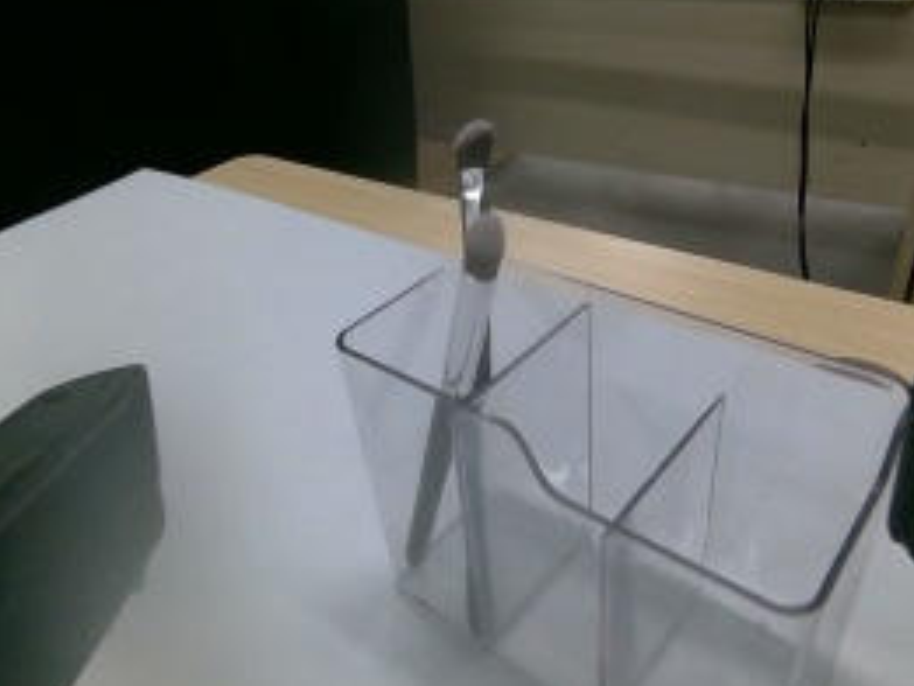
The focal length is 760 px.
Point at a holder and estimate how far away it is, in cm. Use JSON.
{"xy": [709, 425], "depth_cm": 19.3}
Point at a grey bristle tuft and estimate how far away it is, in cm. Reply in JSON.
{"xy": [488, 232], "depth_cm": 14.5}
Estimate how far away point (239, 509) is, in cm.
29.4
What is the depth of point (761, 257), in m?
1.629
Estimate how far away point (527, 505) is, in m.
0.177
